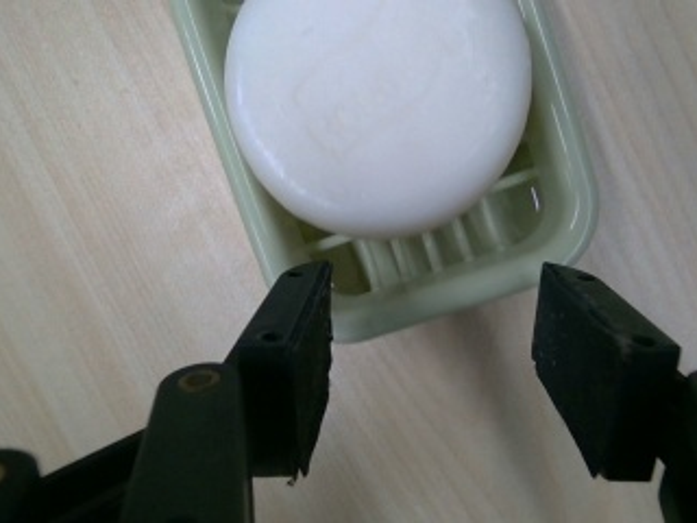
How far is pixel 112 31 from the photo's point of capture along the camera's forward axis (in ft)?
0.513

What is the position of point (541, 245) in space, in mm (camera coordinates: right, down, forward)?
(47, -4, 113)

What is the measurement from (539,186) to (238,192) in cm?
7.7

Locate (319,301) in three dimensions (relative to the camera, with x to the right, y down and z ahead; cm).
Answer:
(-0.5, 0.7, 8.5)

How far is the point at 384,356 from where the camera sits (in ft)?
0.498

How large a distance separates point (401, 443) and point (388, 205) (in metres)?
0.091

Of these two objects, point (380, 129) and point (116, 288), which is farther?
point (116, 288)

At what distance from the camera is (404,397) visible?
152mm

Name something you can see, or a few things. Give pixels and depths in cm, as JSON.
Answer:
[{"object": "pale green soap dish", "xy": [567, 205], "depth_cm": 10.8}, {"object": "round white soap bar", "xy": [380, 107], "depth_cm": 9.4}]

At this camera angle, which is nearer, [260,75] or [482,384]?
[260,75]

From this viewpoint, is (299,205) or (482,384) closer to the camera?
(299,205)

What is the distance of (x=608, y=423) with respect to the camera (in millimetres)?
67

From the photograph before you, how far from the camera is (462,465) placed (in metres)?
0.151

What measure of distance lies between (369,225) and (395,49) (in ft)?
0.115

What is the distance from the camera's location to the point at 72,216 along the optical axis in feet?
0.537

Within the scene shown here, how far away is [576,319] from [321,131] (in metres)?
0.060

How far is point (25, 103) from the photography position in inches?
6.41

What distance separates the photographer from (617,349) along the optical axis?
65mm
